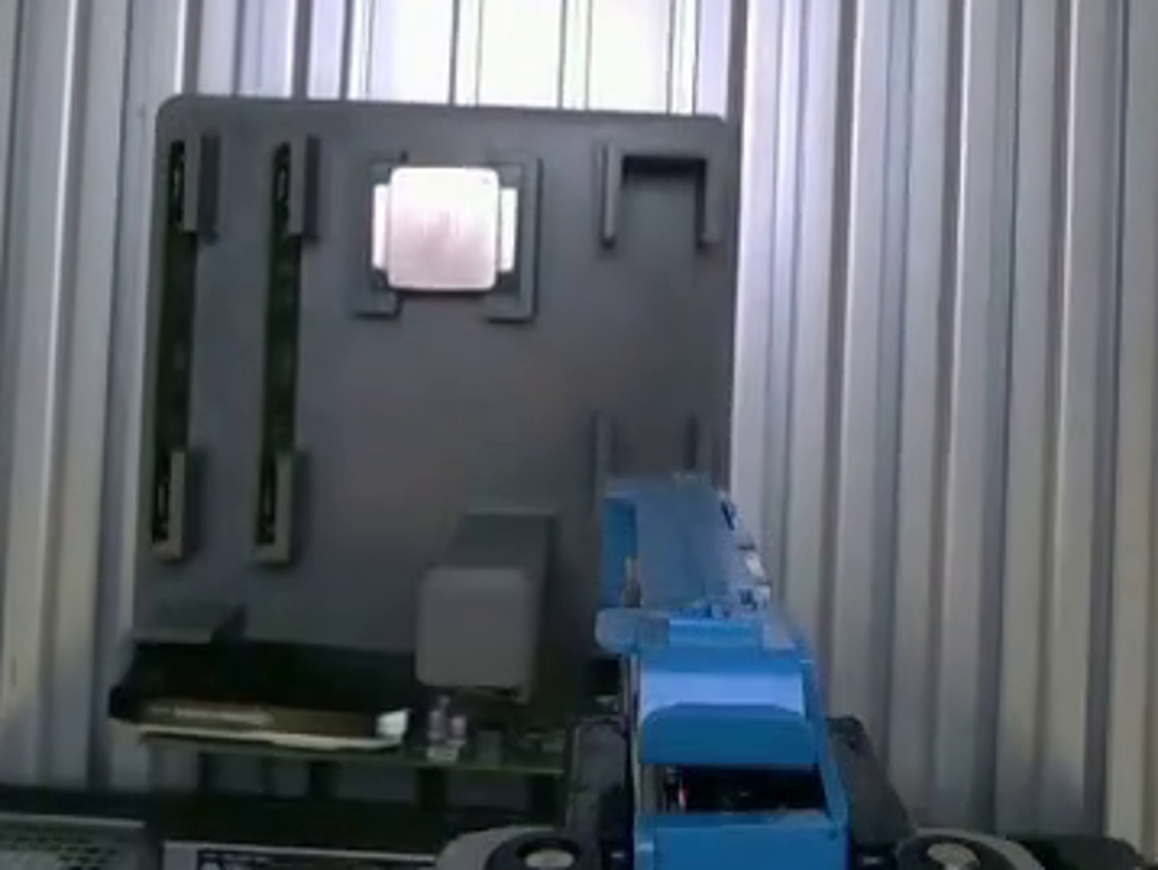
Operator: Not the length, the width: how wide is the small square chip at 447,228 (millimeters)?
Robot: 50
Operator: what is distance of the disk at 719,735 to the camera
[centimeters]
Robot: 11.4
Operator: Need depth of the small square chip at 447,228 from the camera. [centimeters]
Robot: 43.4
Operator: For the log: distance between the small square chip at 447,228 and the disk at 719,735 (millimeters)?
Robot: 331
